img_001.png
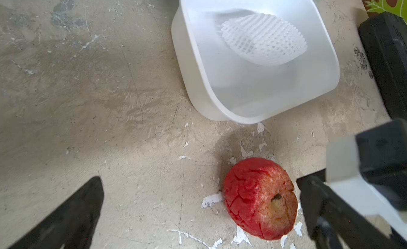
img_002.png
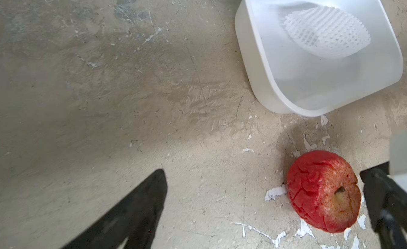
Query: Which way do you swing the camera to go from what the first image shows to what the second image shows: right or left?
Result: Left.
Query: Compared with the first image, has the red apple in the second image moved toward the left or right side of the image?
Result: Right.
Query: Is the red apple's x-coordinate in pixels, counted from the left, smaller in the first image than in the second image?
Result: Yes.
